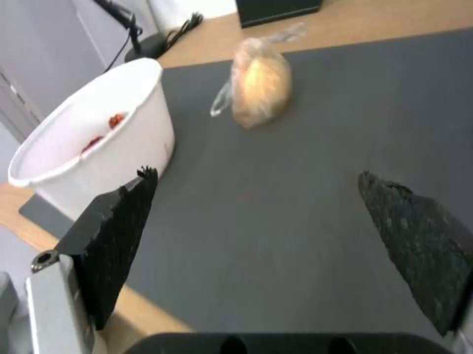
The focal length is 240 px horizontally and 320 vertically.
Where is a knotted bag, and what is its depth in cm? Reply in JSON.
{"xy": [258, 88], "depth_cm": 33.4}
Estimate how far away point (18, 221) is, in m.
0.428
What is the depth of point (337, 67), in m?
0.374
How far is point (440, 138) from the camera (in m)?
0.249
